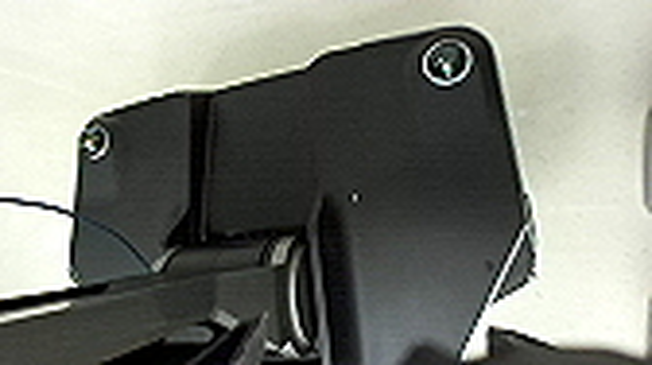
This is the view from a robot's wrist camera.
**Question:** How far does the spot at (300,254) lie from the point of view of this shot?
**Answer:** 36.3 centimeters

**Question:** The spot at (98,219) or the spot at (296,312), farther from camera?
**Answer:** the spot at (98,219)

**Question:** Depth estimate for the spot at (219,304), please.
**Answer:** 27.8 centimeters

